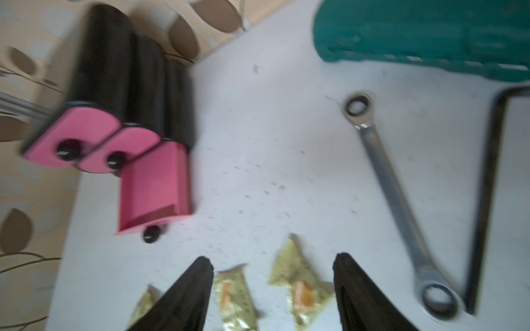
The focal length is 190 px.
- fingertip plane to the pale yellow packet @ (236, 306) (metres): 0.083
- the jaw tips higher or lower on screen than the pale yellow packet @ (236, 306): higher
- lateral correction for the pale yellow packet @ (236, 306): left
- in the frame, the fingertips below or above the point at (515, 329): above
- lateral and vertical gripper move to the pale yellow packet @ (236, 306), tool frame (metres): left 0.046, then down 0.193
